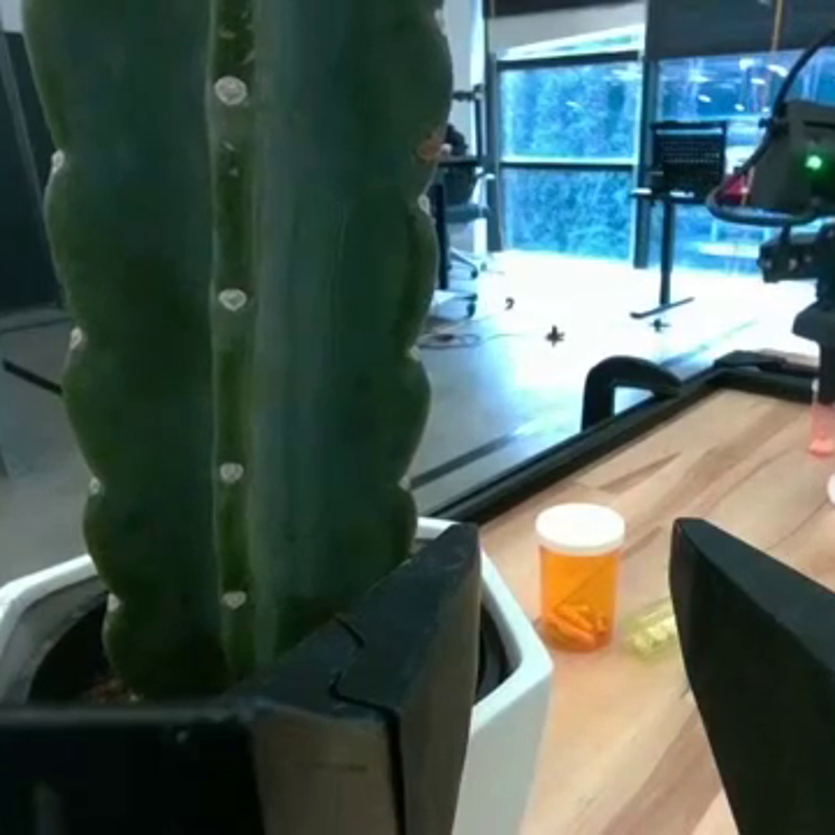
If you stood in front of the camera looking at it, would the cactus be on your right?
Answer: yes
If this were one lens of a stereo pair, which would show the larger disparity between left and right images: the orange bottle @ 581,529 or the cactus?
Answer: the cactus
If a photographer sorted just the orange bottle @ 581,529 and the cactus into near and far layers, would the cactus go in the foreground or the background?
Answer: the foreground
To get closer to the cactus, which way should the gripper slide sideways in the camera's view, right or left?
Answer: left
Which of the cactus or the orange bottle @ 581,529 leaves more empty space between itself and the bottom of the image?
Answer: the cactus
